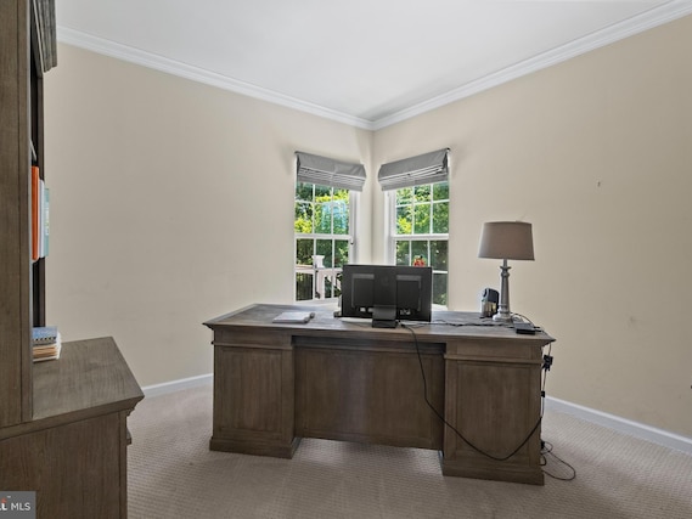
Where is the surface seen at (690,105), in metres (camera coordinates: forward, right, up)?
(2.26, 2.07, 0.93)

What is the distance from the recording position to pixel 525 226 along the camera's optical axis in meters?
2.25

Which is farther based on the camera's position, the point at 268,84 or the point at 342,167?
the point at 342,167

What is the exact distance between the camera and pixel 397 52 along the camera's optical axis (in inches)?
112

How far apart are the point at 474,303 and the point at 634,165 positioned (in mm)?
1571

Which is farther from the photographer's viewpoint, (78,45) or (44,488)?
(78,45)

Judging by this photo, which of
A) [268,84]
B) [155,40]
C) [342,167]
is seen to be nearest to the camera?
[155,40]

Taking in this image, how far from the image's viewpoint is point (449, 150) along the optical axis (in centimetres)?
360

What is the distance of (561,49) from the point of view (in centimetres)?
278

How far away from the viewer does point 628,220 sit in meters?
2.51

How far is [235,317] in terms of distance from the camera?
2.31 m

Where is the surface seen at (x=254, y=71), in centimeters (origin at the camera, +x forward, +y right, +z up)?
(317, -78, 162)

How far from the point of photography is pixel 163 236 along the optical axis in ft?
10.0

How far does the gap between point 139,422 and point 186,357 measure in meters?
0.71

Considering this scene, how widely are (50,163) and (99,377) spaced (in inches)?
82.9

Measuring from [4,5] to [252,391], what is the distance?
6.21 ft

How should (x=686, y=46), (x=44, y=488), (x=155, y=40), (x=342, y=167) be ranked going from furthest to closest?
(x=342, y=167) > (x=155, y=40) > (x=686, y=46) > (x=44, y=488)

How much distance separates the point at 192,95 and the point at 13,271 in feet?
8.91

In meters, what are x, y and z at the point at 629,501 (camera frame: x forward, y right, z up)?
(1.81, 1.37, -1.17)

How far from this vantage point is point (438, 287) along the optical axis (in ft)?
12.6

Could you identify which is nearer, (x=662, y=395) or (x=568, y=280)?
(x=662, y=395)

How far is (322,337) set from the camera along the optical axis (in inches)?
87.5

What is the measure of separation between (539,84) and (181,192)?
9.98 ft
